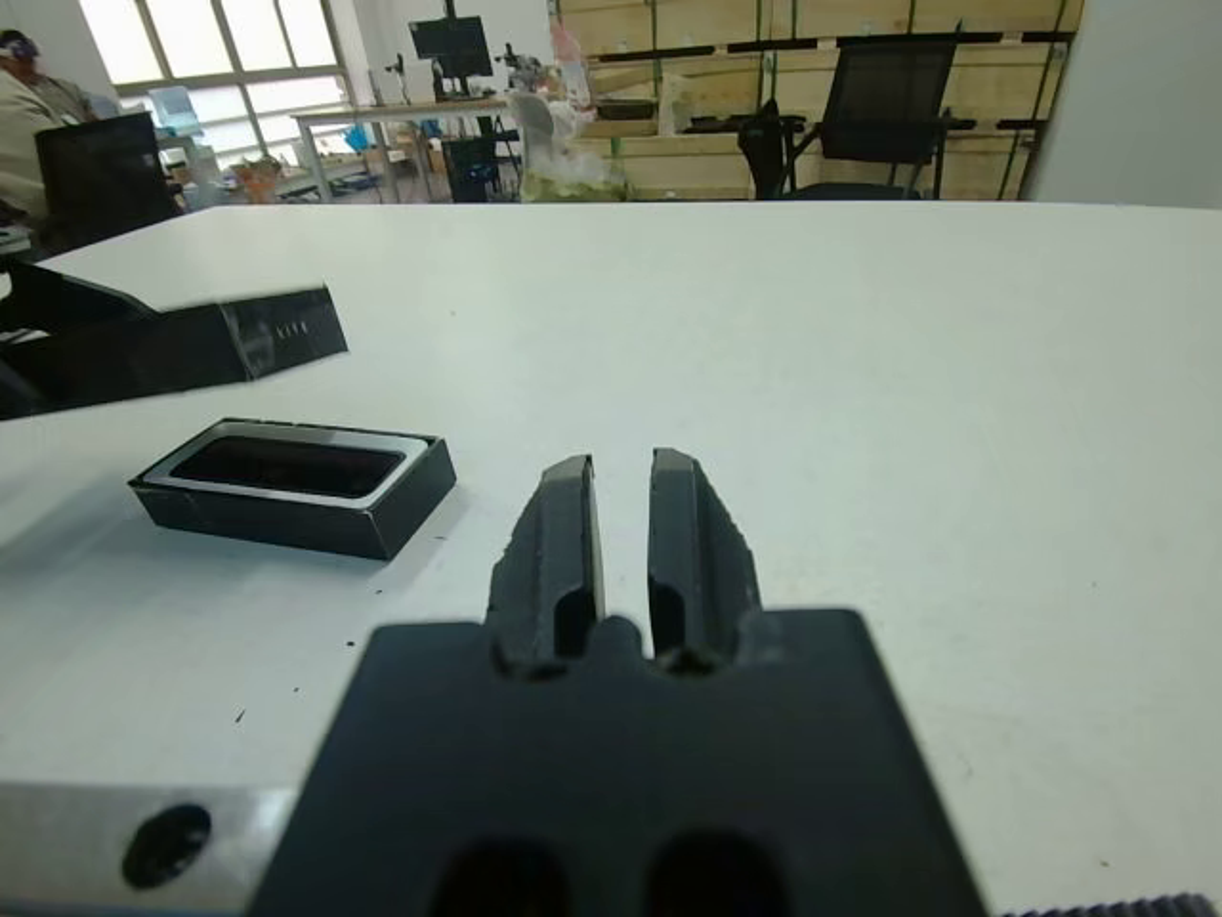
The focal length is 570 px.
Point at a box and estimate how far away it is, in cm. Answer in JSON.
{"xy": [294, 486], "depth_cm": 19.8}
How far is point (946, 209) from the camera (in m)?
0.537
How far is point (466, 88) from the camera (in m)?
3.355
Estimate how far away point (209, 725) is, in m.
0.146
